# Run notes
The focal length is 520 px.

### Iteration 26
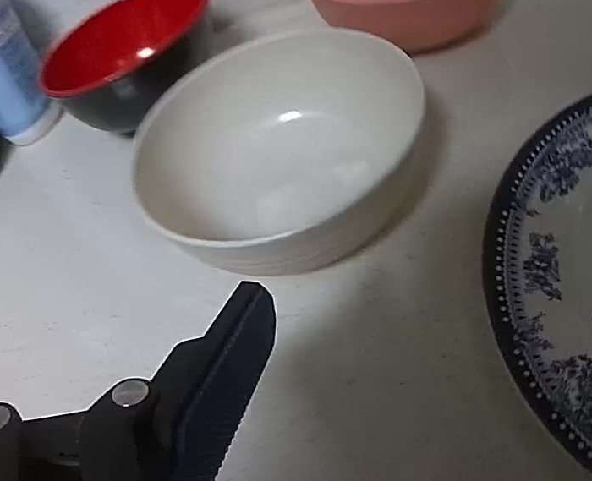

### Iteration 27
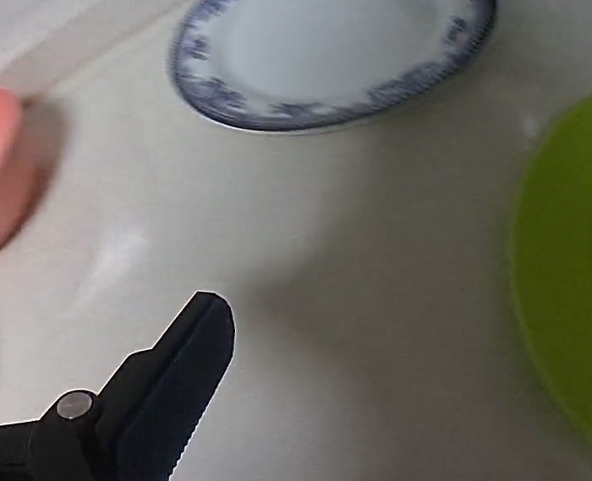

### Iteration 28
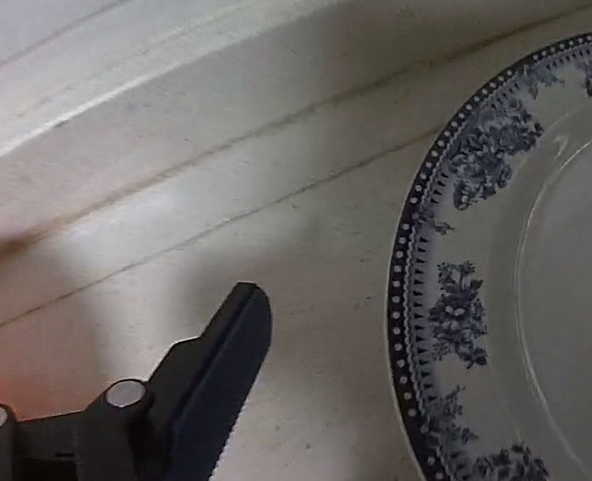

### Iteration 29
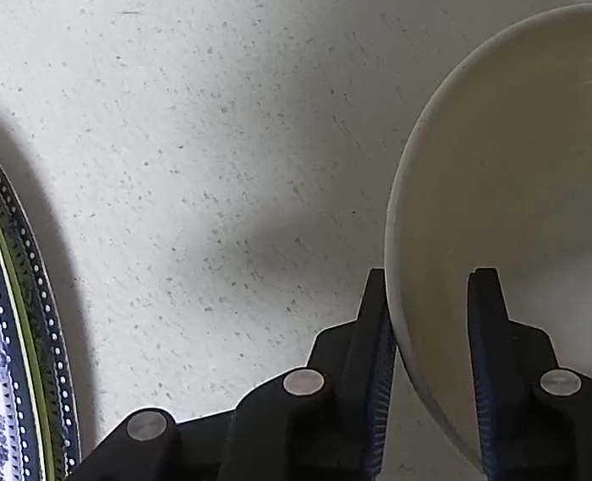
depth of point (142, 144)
About 16.3 centimeters
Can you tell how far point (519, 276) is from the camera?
About 13.8 centimeters
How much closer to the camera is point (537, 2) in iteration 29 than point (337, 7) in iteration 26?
9.4 centimeters
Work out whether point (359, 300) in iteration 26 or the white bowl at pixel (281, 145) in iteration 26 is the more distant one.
The white bowl at pixel (281, 145) in iteration 26
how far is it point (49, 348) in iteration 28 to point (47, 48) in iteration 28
About 9.4 centimeters
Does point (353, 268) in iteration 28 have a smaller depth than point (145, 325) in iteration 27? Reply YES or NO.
YES
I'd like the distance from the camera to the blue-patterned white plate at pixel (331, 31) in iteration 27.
About 30.6 centimeters
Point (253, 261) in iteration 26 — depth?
About 17.6 centimeters
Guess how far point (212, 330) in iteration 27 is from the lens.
About 10.5 centimeters
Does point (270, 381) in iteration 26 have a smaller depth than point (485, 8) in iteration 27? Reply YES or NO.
YES
